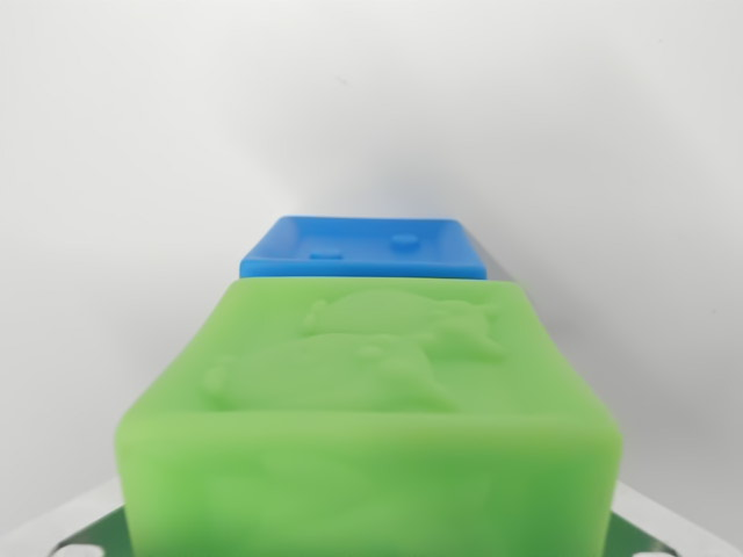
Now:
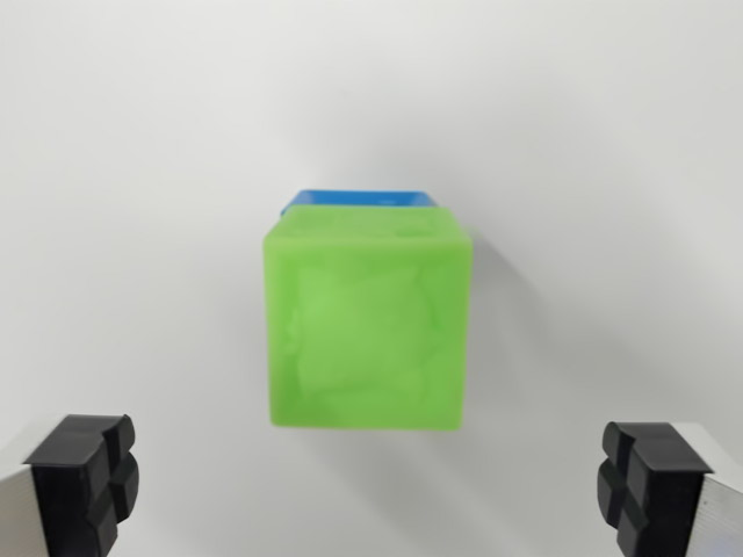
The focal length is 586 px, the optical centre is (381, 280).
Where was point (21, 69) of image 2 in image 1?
out of view
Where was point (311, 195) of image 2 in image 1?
[295, 223]
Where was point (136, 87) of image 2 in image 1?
[42, 72]
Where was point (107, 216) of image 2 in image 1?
[9, 255]
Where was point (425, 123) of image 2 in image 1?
[459, 123]
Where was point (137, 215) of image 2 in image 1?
[51, 253]
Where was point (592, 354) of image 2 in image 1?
[686, 442]
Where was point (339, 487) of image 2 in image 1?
out of view
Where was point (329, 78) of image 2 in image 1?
[320, 58]
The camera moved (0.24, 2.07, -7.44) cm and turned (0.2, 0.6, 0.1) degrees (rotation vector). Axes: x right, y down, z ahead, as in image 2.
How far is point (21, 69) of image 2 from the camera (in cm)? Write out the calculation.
Same point in image 1: out of view, so can't triangulate
Depth by eye ≈ 23.7 cm
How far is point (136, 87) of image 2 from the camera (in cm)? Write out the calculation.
Same point in image 1: (42, 72)
Lens distortion: small
Corrected for the turn = (42, 72) rotated by (-0.2, -0.6, -0.1) degrees = (34, 74)
Disparity in x = 34 − 136 = -102 px
Pixels from centre = 34 − 381 = -347 px
Depth = (focal length × move right − pixels from centre × move ahead) ÷ disparity = (586 × 0.24 − (-347) × (-7.44)) ÷ (-102) = (140.64 − 2581.68) ÷ (-102) = -2441.04 ÷ (-102) = 23.9 cm
